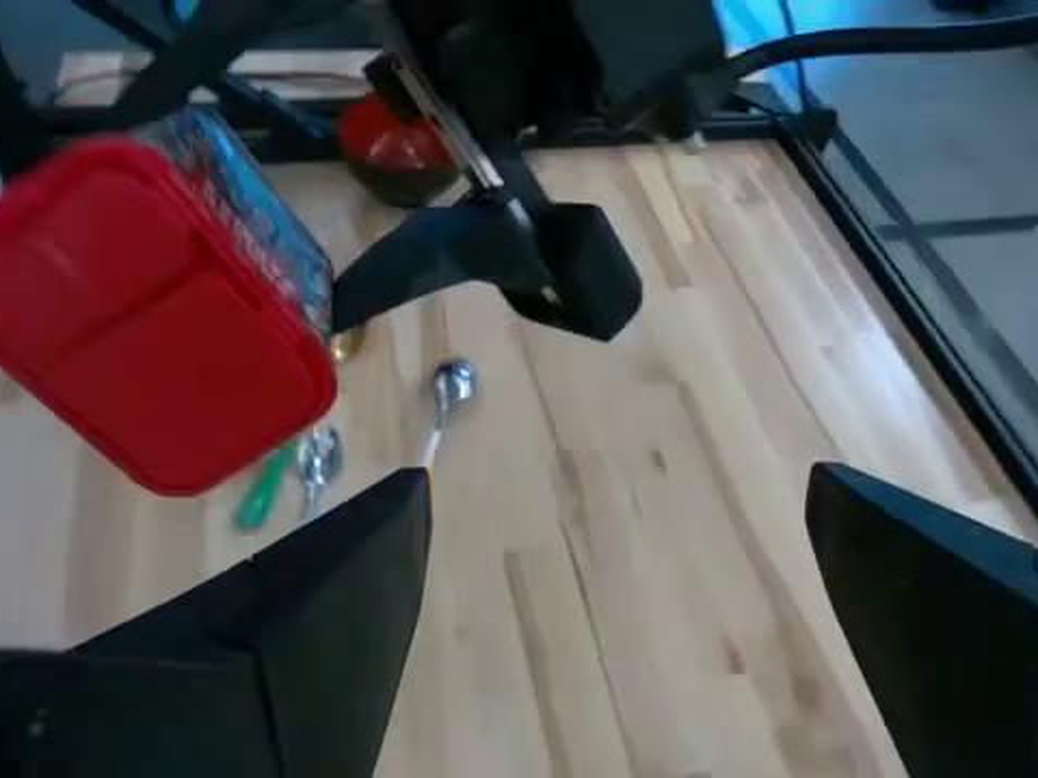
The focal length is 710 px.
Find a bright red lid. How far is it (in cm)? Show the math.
Pixel: (94, 279)
Endpoints: (46, 402), (231, 232)
Apparent size = sqrt((231 - 46)^2 + (402 - 232)^2) = 251 px
True size: about 4.8 cm
Depth = focal length * true size / apparent size = 710 * 4.8 / 251 = 13.6 cm
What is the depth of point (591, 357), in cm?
56.7
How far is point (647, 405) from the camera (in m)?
0.547
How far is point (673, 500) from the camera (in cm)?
50.1
